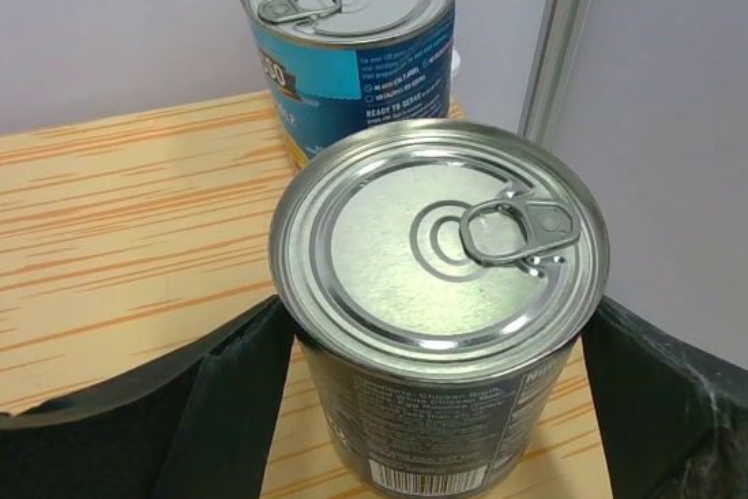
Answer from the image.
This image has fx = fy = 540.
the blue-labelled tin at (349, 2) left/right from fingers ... 1.4 inches to the left
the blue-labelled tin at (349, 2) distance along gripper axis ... 5.1 inches
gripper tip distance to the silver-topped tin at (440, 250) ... 1.1 inches
